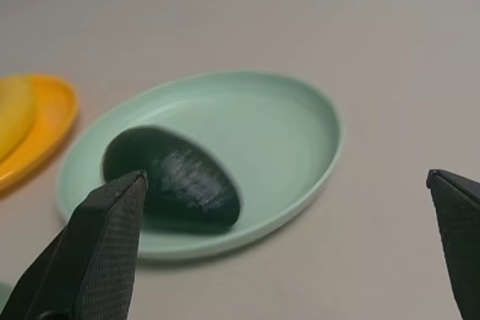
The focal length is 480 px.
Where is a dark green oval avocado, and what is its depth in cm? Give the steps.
Location: (190, 196)
Edge pixels: (124, 131), (217, 232)
Size in pixels = sqrt((217 - 124)^2 + (232 - 131)^2) = 137 px
Physical size: about 7.6 cm
Distance = focal length * physical size / size in pixels = 480 * 7.6 / 137 = 26.6 cm
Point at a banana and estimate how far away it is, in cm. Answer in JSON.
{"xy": [5, 128], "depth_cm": 36.3}
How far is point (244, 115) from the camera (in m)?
0.338
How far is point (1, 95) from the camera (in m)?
0.398
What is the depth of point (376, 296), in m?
0.217
